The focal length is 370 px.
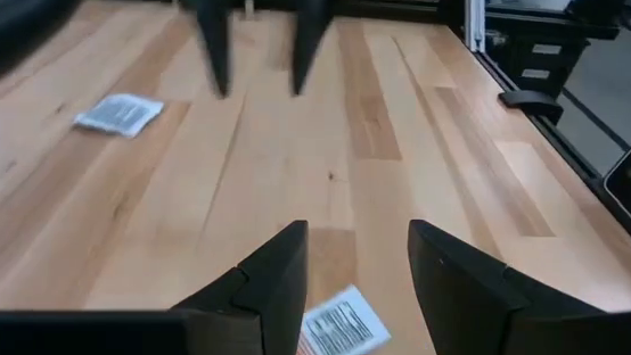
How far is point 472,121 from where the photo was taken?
0.341 meters

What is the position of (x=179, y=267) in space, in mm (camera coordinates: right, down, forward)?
(-72, 48, 197)

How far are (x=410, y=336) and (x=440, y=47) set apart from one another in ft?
1.405

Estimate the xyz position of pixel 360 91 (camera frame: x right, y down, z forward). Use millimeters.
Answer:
(46, -87, 373)

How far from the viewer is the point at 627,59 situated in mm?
2359

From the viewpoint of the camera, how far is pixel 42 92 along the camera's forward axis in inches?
12.93

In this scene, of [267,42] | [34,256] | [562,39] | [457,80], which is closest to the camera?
[34,256]

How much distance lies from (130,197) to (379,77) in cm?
27.8

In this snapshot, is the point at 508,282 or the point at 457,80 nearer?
the point at 508,282

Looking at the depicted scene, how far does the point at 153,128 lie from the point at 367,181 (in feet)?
0.574

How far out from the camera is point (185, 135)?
29.1 cm

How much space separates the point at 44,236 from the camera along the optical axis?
0.682 feet

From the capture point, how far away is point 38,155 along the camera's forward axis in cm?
26.2

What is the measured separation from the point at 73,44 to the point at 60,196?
0.262 meters

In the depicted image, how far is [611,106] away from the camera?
71.43 inches

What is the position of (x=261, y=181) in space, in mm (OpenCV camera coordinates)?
(-37, 3, 256)

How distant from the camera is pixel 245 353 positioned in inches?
2.01

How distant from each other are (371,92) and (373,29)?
20.8cm

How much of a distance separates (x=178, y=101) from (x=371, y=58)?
0.771 ft

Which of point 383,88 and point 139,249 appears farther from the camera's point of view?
point 383,88

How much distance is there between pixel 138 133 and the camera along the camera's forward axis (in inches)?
11.39

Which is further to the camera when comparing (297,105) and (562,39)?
(562,39)

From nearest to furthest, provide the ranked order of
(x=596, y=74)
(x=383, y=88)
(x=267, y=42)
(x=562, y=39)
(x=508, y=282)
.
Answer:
(x=508, y=282) < (x=383, y=88) < (x=267, y=42) < (x=562, y=39) < (x=596, y=74)
